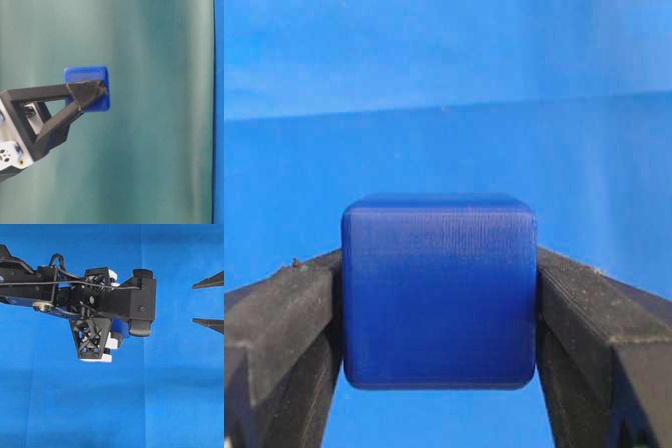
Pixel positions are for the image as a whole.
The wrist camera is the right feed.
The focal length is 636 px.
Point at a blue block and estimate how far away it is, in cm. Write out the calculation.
Location: (438, 289)
Endpoints: (342, 292), (536, 292)
Size in the image = 536 - 342 = 194 px
Physical size ~ 4.0 cm
Distance = focal length * physical size / size in the image = 636 * 4.0 / 194 = 13.1 cm
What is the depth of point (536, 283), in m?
0.13
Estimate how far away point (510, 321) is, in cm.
13.0
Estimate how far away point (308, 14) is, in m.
0.39
